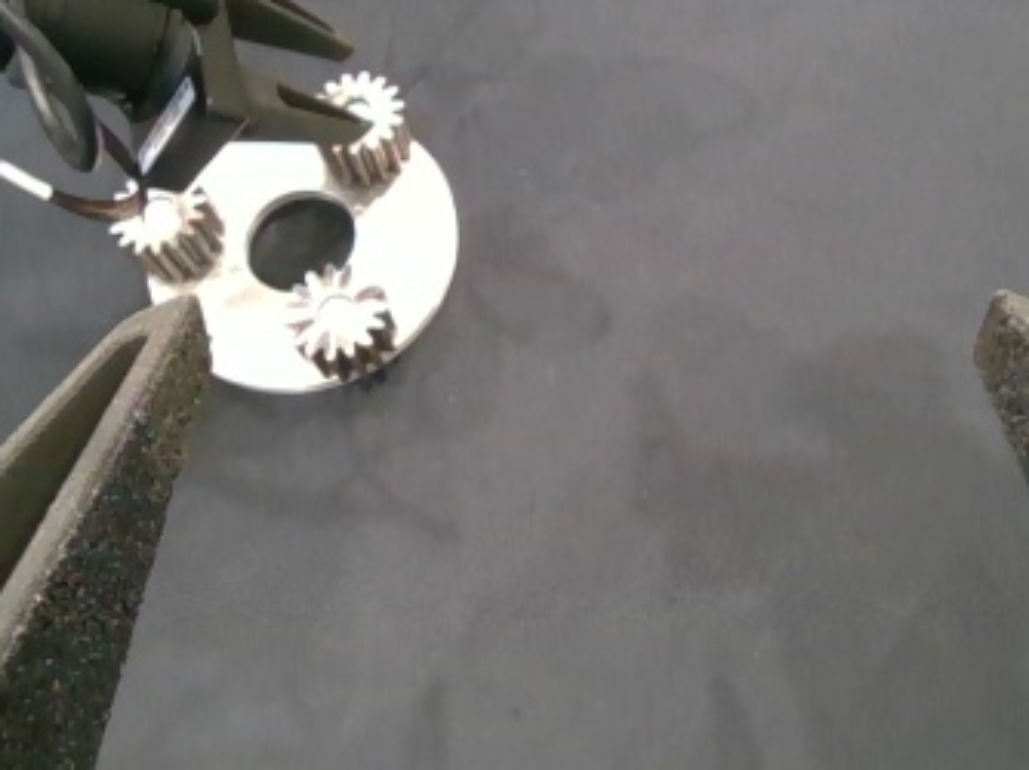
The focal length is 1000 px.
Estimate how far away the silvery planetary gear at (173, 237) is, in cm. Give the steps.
Real size ≈ 3.6 cm
Opposite edges: (144, 262), (210, 207)
Size in the image = √((210 - 144)² + (262 - 207)²) = 86 px
Distance from the camera = focal length × real size / size in the image = 1000 × 3.6 / 86 = 41.9 cm
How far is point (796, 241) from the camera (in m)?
0.425
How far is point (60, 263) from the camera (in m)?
0.457
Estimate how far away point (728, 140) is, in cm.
44.6
